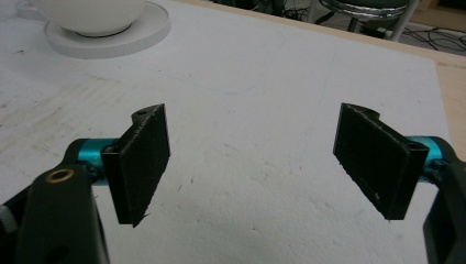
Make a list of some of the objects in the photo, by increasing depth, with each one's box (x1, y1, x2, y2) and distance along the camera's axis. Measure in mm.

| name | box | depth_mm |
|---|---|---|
| white saucer | [45, 2, 171, 58] | 335 |
| black cable | [402, 28, 439, 51] | 1827 |
| black cable | [284, 8, 308, 21] | 1904 |

